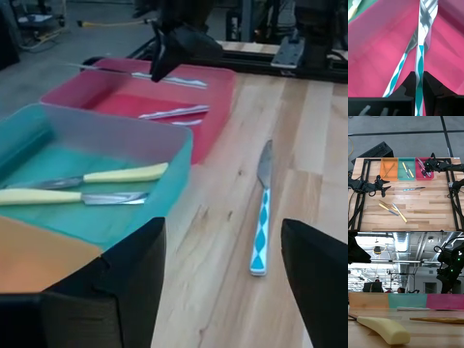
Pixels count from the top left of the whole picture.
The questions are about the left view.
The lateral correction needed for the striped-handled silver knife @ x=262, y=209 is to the right.
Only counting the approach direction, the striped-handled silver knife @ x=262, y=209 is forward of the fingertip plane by 21.7 centimetres.
